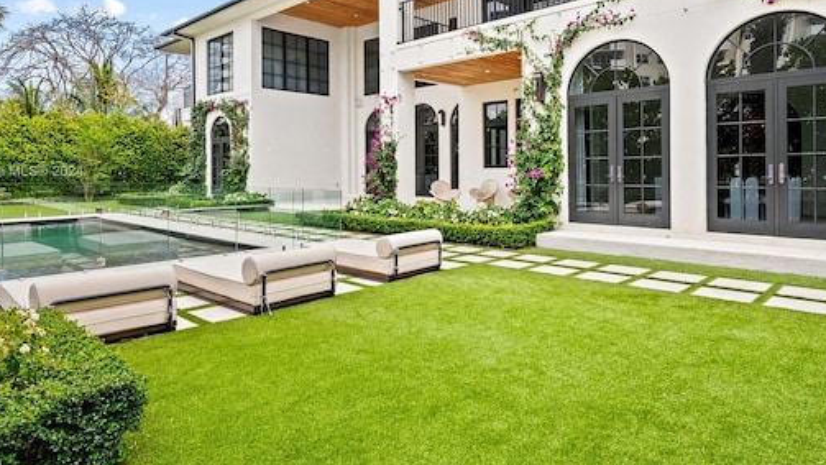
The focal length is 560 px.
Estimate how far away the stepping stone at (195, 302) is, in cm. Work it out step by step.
Edge pixels: (175, 302), (210, 302)
Physical size ≈ 36.0 cm
Size in pixels = 210 - 175 = 35 px
Distance from the camera = focal length · physical size / size in pixels = 560 · 36.0 / 35 = 576.0 cm
